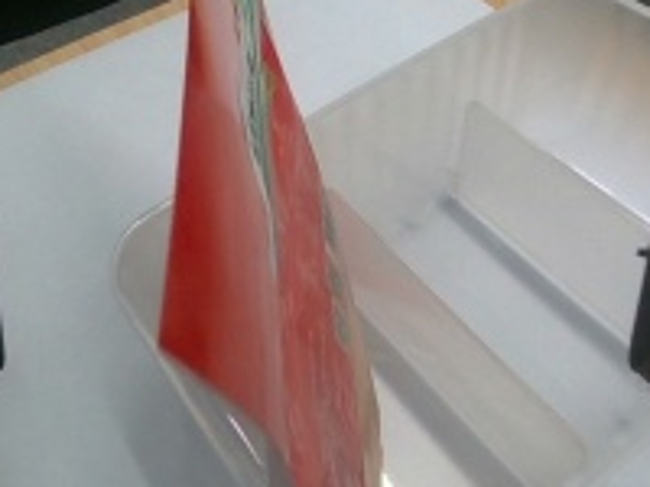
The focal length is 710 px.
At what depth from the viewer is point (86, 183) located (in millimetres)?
360

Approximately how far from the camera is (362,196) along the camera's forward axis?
0.30 metres

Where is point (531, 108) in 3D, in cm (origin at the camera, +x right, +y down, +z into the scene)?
(9.6, -6.4, 34.0)

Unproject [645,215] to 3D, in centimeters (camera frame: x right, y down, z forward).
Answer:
(14.4, -1.3, 33.4)

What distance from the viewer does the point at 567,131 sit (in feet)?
1.12

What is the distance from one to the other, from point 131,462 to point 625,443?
0.583ft

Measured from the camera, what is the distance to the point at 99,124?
15.14 inches

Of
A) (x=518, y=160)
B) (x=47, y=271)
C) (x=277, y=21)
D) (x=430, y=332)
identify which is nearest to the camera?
(x=430, y=332)

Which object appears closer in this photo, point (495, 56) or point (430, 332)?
point (430, 332)

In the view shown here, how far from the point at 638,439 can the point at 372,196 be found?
134 mm

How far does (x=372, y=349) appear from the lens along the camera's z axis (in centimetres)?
30.0

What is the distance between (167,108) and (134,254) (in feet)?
0.60

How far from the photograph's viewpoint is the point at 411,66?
27.1 centimetres

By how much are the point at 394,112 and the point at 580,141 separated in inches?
4.28

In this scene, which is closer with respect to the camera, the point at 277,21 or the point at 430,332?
the point at 430,332

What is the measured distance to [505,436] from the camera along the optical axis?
0.26 metres

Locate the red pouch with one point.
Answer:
[268,267]

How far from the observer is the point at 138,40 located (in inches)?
16.76
